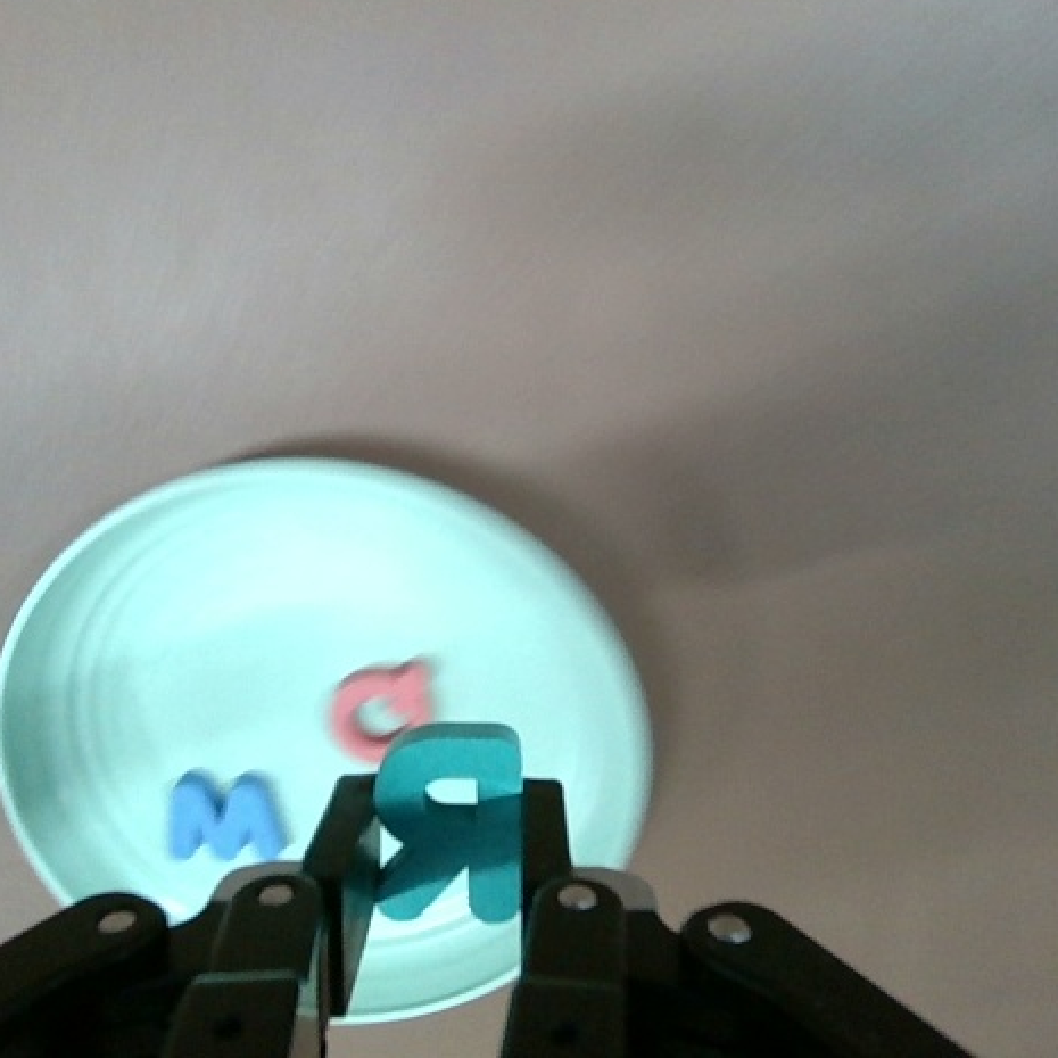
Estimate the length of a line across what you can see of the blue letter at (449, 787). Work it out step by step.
True size ≈ 2.6 cm
Edge pixels: (449, 724), (449, 881)
Size in the image = 881 - 724 = 157 px
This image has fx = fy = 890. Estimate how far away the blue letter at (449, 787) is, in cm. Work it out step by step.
Distance = focal length × true size / size in the image = 890 × 2.6 / 157 = 14.7 cm
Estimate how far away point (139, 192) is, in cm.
24.0
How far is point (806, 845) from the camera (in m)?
0.307
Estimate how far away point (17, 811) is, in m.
0.273
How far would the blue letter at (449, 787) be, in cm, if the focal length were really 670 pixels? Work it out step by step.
Distance = focal length × true size / size in the image = 670 × 2.6 / 157 = 11.1 cm
